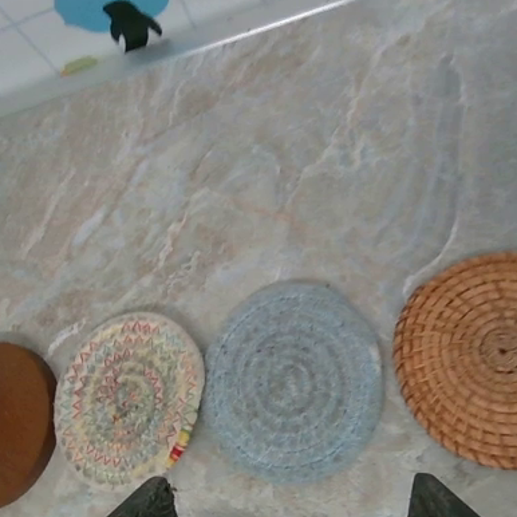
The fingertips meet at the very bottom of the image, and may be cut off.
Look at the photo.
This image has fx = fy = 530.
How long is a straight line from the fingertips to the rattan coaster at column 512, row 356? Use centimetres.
19.4
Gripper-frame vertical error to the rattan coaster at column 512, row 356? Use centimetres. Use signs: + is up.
-5.7
